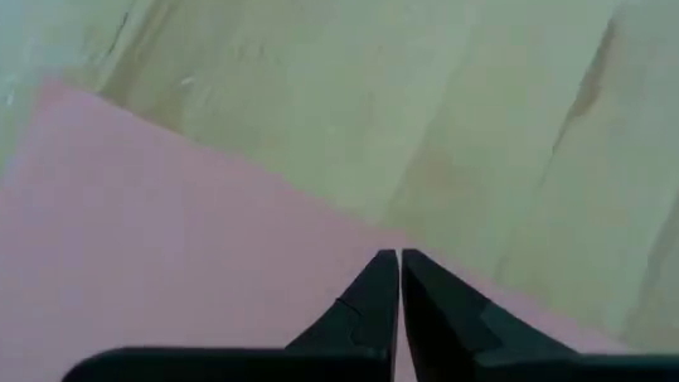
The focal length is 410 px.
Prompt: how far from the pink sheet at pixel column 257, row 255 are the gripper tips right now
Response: The gap is 2.6 inches.

